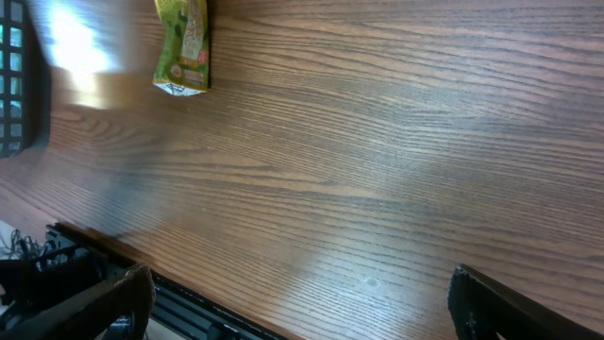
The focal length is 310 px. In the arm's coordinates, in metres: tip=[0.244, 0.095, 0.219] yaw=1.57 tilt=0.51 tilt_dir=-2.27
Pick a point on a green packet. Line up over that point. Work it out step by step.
Green packet: pixel (183, 65)
Spot straight below the gripper: (390, 181)
Offset right in the picture ≈ -0.233 m
Offset up in the picture ≈ 0.125 m
Picture right, in the arm's axes = (cos(yaw), sin(yaw)) = (cos(1.57), sin(1.57)) = (0.001, 1.000)
Picture up, in the arm's axes = (-sin(yaw), cos(yaw)) = (-1.000, 0.001)
Move = offset right × picture right + offset up × picture up = -0.233 × (0.001, 1.000) + 0.125 × (-1.000, 0.001) = (-0.125, -0.233) m
Goal = tip + move = (0.244, 0.095) + (-0.125, -0.233) = (0.119, -0.138) m
Length of the move = √((-0.125)² + (-0.233)²) = 0.264 m
Lined up before moving (within 0.02 m)? 0.264 ≥ 0.02, so no
